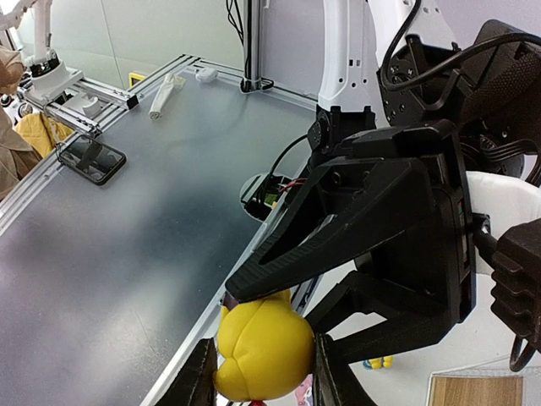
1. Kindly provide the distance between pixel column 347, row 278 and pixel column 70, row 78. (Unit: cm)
Roughly 88.7 centimeters.
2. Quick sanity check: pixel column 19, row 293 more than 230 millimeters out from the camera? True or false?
true
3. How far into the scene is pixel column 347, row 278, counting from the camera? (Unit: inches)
Depth: 6.2 inches.
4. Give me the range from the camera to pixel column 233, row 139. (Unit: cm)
Somewhere near 55.6 centimeters.
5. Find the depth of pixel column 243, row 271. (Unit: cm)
It's roughly 10.7 centimeters from the lens.
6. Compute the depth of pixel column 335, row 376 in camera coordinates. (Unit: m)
Close to 0.067 meters.
